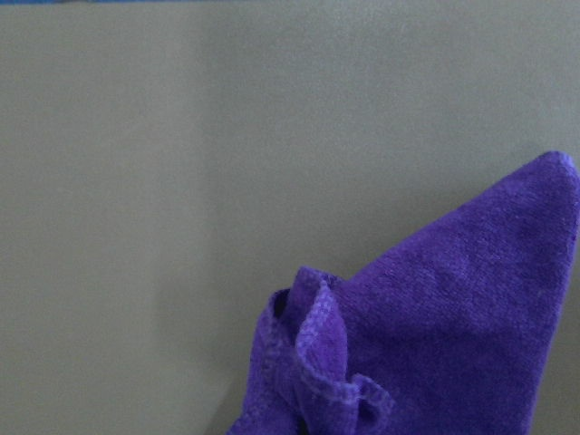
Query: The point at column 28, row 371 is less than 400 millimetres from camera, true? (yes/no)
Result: yes
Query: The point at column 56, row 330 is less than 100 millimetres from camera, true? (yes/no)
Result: no
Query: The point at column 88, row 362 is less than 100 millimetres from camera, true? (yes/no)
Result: no
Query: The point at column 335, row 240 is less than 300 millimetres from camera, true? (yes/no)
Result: yes
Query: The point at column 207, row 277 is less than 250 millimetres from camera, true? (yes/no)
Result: yes
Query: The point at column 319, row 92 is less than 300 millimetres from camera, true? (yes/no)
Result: yes
